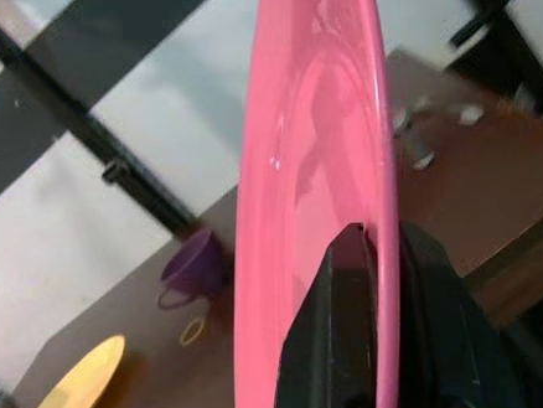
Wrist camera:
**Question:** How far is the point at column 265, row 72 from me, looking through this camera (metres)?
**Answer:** Approximately 0.196 metres.

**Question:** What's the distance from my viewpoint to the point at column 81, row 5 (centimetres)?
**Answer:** Its depth is about 96.8 centimetres.

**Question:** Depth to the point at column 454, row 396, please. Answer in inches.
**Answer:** 2.4 inches.

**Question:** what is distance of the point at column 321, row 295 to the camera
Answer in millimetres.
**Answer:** Roughly 81 millimetres.

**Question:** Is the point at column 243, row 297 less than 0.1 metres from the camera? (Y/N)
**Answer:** N.

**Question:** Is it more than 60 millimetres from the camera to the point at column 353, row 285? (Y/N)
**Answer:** Y.

